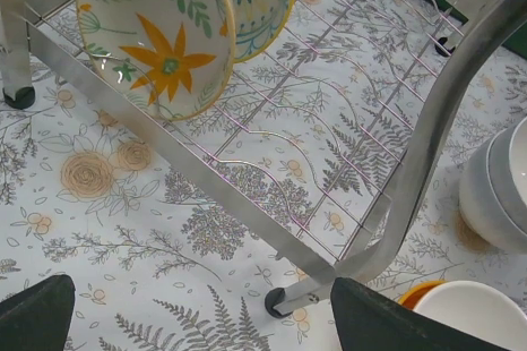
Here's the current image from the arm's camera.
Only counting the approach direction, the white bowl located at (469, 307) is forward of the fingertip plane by 9 centimeters.
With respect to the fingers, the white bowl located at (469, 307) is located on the right.
